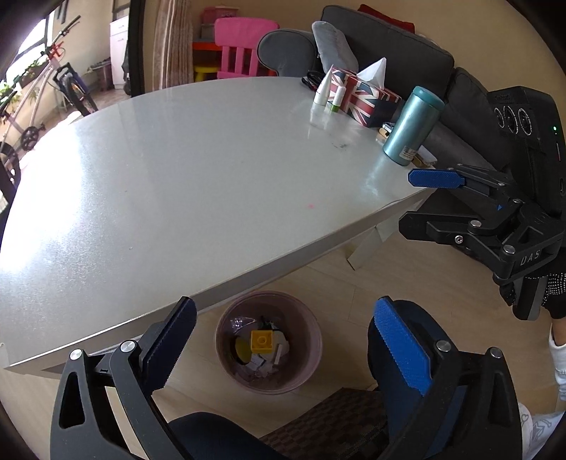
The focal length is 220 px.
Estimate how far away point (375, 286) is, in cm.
74.6
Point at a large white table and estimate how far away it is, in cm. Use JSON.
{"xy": [194, 183], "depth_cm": 23.7}
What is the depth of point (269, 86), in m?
0.474
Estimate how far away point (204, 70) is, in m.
1.022
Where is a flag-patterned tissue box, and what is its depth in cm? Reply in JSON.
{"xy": [364, 101], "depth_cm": 39.7}
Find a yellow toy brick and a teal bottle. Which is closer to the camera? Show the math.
Yellow toy brick: pixel (261, 341), depth ≈ 51.8 cm
Teal bottle: pixel (411, 125), depth ≈ 30.2 cm
Compare the depths: 30.2 < 51.8
Answer: teal bottle
